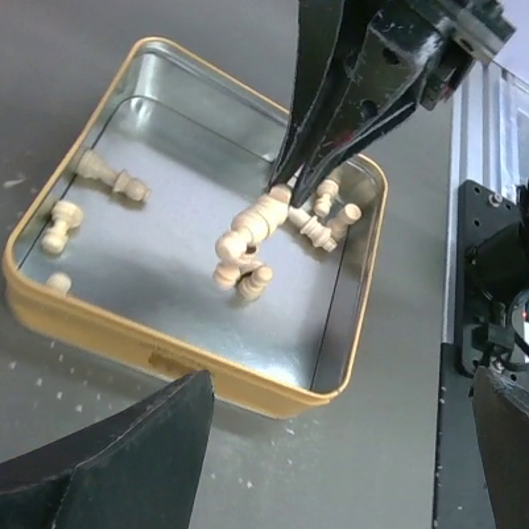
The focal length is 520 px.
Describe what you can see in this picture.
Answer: A black gripper reaches into a gold-rimmed metal tin holding several small, pale wooden pieces shaped like chess pawns, on a grey surface, with the dark fingers of your own gripper at the lower edges.
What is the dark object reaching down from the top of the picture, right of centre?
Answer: It is a black robotic gripper with its fingertips at a small wooden piece.
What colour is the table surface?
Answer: Grey
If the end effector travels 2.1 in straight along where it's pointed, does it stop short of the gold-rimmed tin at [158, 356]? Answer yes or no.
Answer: yes
